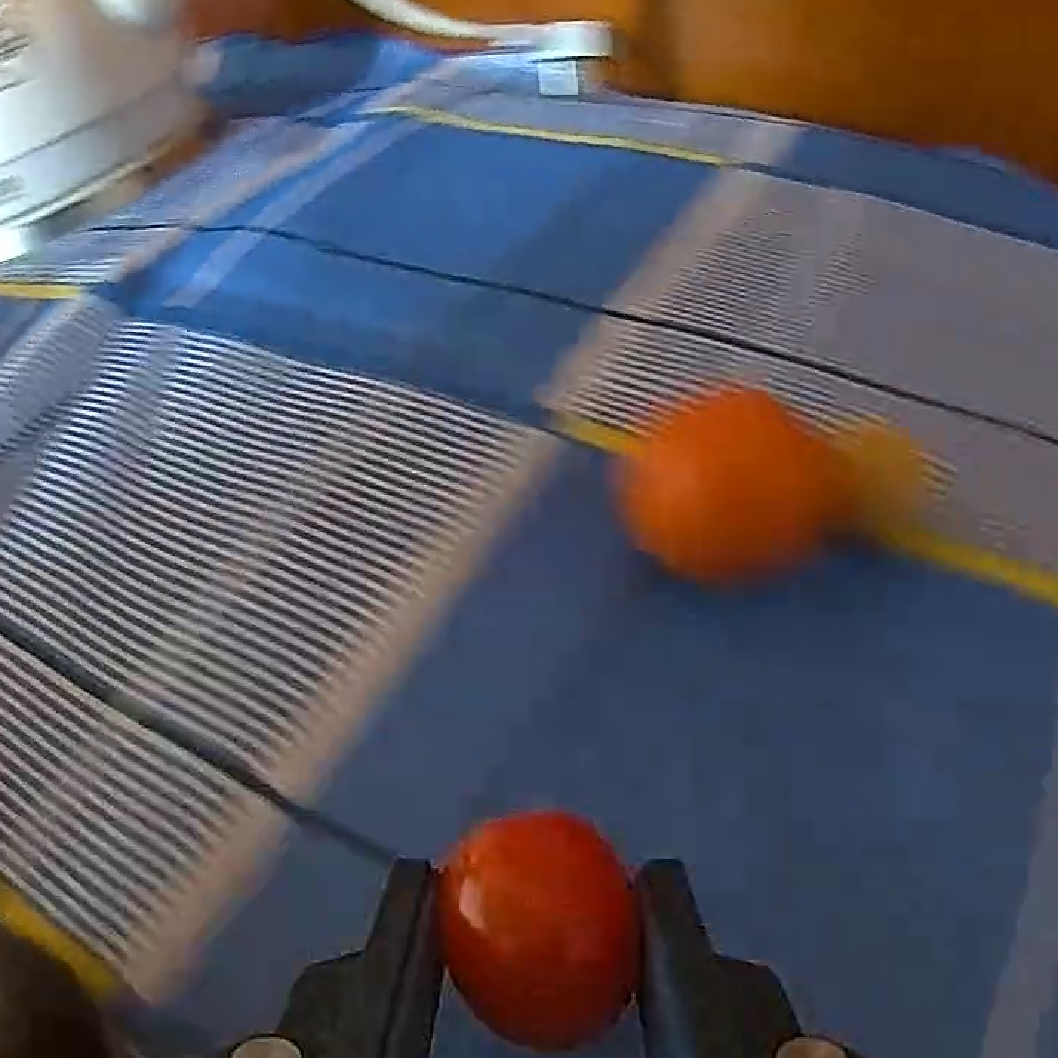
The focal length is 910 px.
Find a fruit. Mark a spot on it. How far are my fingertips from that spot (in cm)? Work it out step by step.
Where the fingertips would meet: pixel (543, 893), depth ≈ 12.9 cm
Fruit: pixel (731, 488), depth ≈ 15.8 cm
Forward = object depth − fingertip depth = 15.8 − 12.9 = 2.9 cm
Right of the fingertips ≈ 3.4 cm
Down from the fingertips ≈ -6.4 cm
Distance = √(forward² + right² + down²) = √(2.9² + 3.4² + (-6.4)²) = 7.8 cm
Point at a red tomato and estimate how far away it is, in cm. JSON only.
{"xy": [541, 950], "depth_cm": 10.2}
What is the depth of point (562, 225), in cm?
26.6
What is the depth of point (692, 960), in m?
0.096
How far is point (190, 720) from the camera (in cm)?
16.8
